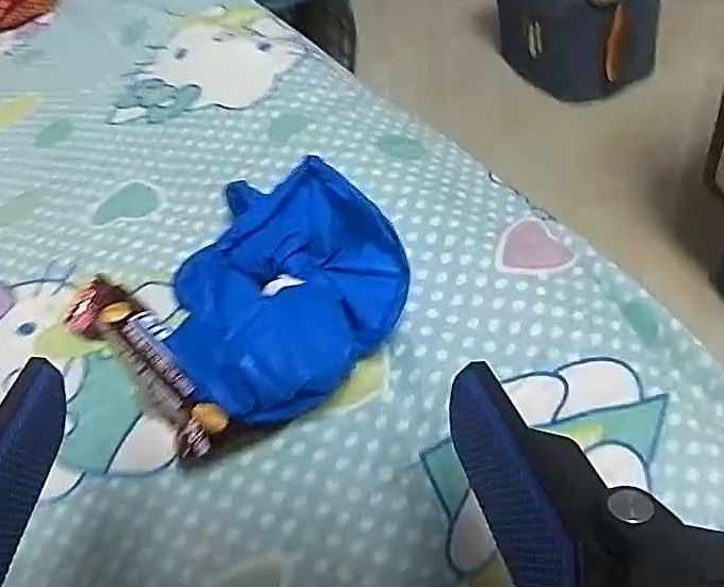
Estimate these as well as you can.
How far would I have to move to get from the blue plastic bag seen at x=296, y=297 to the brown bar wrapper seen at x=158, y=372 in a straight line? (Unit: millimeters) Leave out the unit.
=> 45
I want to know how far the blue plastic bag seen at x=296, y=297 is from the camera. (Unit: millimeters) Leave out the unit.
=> 170
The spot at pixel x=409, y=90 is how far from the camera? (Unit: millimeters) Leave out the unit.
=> 1227
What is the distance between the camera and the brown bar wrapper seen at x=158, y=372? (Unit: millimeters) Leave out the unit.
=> 176
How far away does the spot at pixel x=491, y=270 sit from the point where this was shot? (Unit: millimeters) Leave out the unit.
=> 198
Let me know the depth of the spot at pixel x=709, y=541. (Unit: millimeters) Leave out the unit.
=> 78
